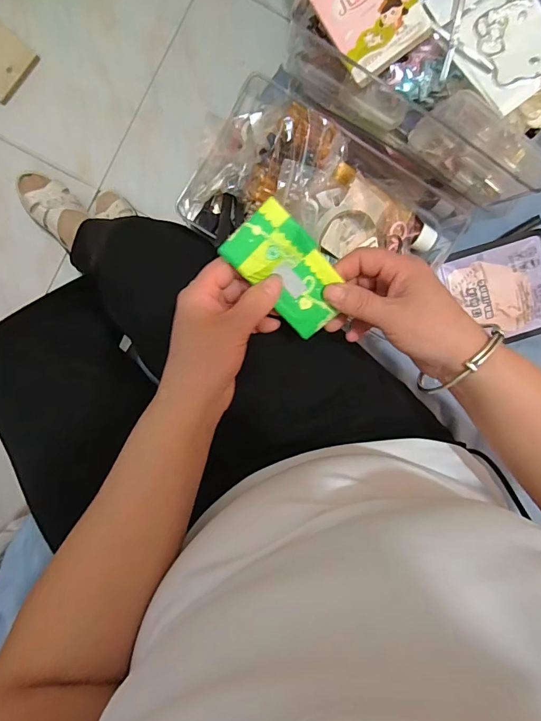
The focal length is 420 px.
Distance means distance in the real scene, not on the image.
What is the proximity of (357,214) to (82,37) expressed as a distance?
0.822m

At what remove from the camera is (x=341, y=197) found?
0.429m

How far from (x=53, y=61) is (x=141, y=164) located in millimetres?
275

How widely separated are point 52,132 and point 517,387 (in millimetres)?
995

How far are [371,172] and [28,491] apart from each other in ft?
1.600

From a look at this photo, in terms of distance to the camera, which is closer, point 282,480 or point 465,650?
point 465,650

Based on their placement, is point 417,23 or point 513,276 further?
point 513,276

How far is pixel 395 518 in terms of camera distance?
0.714 ft

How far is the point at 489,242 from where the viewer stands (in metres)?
0.503

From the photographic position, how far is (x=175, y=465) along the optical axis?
28.5 centimetres

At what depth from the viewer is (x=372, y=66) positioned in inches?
13.03

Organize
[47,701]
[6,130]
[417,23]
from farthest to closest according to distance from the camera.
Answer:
[6,130] → [417,23] → [47,701]

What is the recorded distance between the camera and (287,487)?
0.916 ft

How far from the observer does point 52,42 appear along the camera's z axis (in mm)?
822

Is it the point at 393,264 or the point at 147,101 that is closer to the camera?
the point at 393,264

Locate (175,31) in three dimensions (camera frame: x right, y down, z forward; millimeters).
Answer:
(-201, -697, 838)

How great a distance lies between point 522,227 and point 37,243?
35.25 inches

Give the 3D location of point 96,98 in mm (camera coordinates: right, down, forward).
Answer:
(-369, -558, 847)

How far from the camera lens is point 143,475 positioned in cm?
27.8

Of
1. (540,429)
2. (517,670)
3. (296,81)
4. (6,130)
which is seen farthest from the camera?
(6,130)

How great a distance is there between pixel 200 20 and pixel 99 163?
1.204 feet

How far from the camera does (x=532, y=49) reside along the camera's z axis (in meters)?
0.324

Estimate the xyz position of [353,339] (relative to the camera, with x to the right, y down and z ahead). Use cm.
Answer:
(7.0, -1.9, 35.2)
